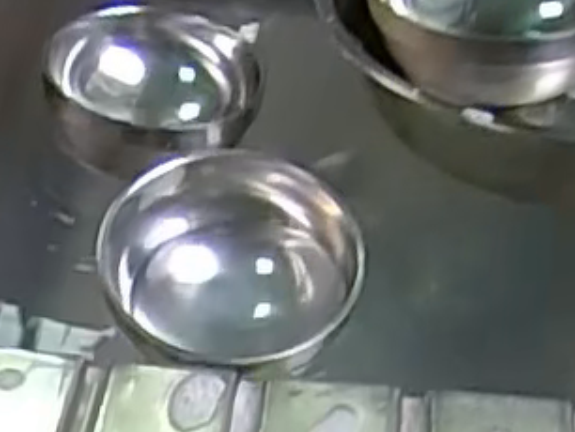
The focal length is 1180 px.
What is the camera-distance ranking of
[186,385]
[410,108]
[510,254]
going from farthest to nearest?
[510,254]
[410,108]
[186,385]

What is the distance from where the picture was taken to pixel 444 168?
60.9 cm

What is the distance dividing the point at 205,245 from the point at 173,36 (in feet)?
0.507

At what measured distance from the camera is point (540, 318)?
66.5 cm

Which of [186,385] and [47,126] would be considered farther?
[47,126]

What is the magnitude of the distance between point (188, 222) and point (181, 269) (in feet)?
0.077

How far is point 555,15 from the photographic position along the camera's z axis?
680 millimetres

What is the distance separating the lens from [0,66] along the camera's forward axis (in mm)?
573

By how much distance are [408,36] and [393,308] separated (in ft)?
0.551

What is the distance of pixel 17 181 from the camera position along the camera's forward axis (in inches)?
24.14

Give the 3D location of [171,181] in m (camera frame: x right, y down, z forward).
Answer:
(-0.055, -0.017, 0.561)

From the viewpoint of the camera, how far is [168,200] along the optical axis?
0.565 m

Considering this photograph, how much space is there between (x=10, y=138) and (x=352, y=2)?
209 millimetres

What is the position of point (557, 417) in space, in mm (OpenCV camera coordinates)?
(84, 64, 385)

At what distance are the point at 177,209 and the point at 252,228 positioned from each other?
0.123ft

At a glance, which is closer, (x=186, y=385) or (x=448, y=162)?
(x=186, y=385)

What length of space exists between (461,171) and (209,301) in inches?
5.72

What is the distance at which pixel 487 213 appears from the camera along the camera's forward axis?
2.047 ft

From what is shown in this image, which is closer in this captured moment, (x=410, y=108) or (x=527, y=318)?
(x=410, y=108)

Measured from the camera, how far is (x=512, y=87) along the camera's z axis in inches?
25.30

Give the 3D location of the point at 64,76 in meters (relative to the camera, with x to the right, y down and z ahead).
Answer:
(-0.121, -0.077, 0.634)

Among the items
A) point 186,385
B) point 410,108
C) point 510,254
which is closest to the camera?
point 186,385

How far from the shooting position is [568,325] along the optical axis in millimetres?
659
